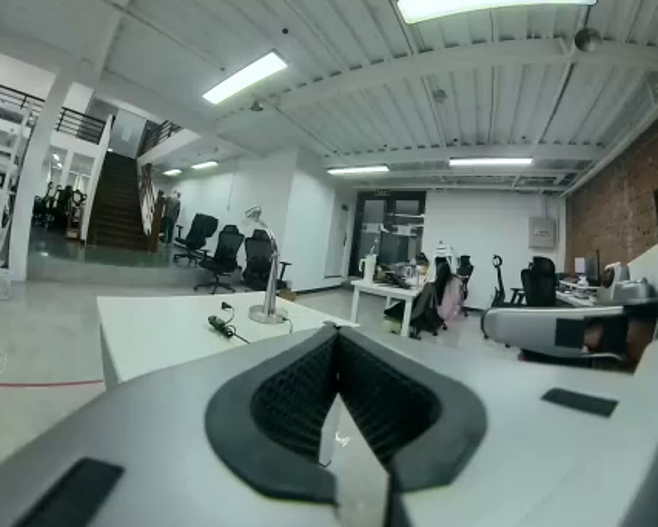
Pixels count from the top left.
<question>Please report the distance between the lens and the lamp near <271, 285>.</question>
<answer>~88.1 cm</answer>
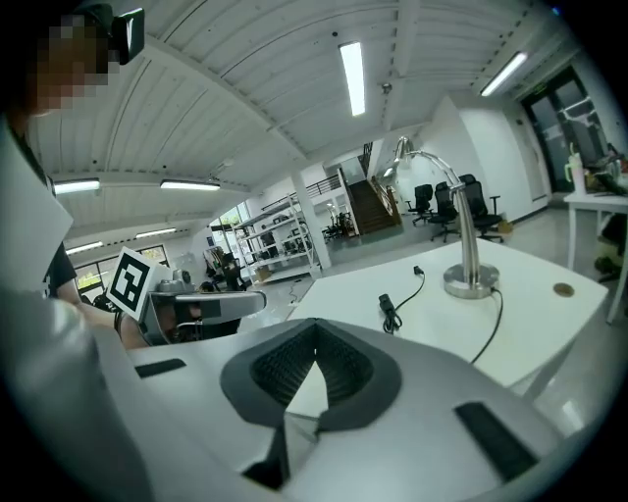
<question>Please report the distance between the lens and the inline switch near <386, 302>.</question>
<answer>~32.3 cm</answer>
